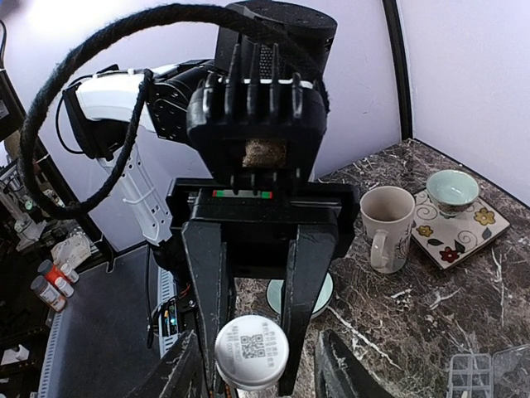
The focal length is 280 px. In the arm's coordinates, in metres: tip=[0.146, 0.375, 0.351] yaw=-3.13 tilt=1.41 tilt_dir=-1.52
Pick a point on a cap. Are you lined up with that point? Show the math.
Cap: pixel (251, 343)
Spot straight below the gripper: (258, 344)
Error right in the image ≈ -0.001 m
Error up in the image ≈ -0.002 m
Image right, in the arm's axes = (cos(yaw), sin(yaw)) = (cos(-3.13), sin(-3.13)) = (-1.000, -0.012)
Image up, in the arm's axes = (-sin(yaw), cos(yaw)) = (0.012, -1.000)
Move = error right × image right + error up × image up = -0.001 × (-1.000, -0.012) + (-0.002) × (0.012, -1.000) = (0.001, 0.002) m
Goal = tip + move = (0.146, 0.375) + (0.001, 0.002) = (0.147, 0.377) m
Distance to move = √(0.001² + 0.002²) = 0.002 m
Lined up (within 0.02 m)? 0.002 < 0.02, so yes
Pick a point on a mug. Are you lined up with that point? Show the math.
Mug: pixel (387, 206)
Spot straight below the gripper: (258, 344)
Error right in the image ≈ 0.165 m
Error up in the image ≈ 0.320 m
Image right, in the arm's axes = (cos(yaw), sin(yaw)) = (cos(-3.13), sin(-3.13)) = (-1.000, -0.012)
Image up, in the arm's axes = (-sin(yaw), cos(yaw)) = (0.012, -1.000)
Move = error right × image right + error up × image up = 0.165 × (-1.000, -0.012) + 0.320 × (0.012, -1.000) = (-0.161, -0.322) m
Goal = tip + move = (0.146, 0.375) + (-0.161, -0.322) = (-0.015, 0.053) m
Distance to move = √((-0.161)² + (-0.322)²) = 0.360 m
Lined up (within 0.02 m)? 0.360 ≥ 0.02, so no
